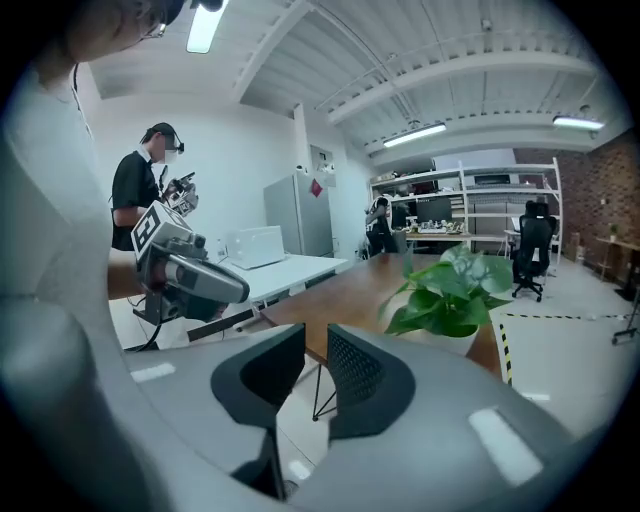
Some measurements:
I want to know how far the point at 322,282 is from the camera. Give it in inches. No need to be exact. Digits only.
26

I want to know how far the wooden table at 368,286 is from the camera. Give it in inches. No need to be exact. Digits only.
23

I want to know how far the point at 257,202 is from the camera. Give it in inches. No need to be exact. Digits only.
65

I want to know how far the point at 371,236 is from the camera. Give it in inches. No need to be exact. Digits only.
90

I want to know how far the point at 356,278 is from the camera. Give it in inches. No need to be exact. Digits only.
27

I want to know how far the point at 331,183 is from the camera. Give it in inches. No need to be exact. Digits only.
87

